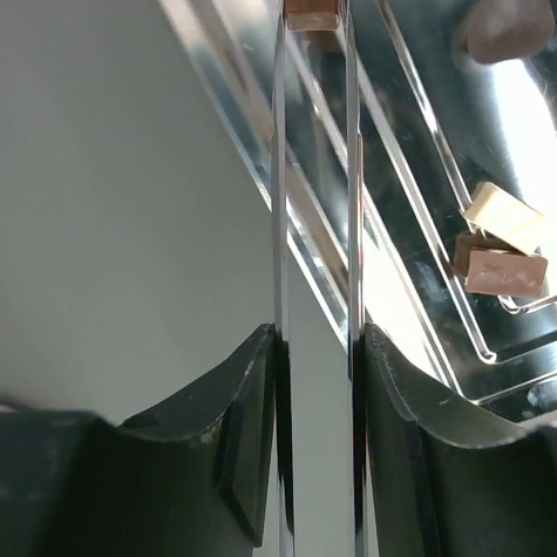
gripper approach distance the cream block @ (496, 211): 0.078 meters
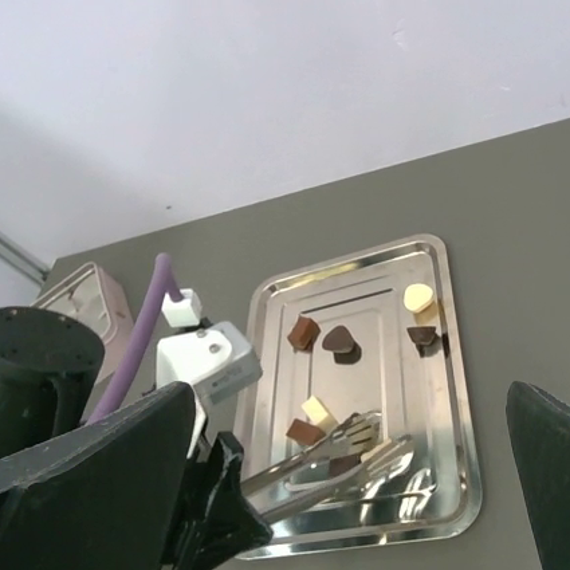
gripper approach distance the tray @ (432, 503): 0.092 meters
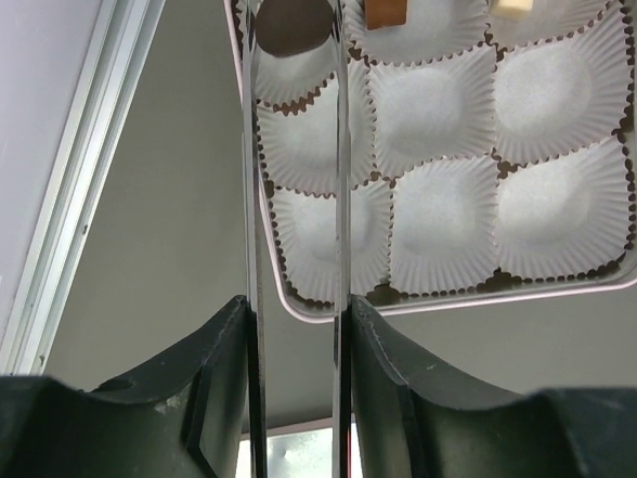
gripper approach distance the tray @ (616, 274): 0.045 meters
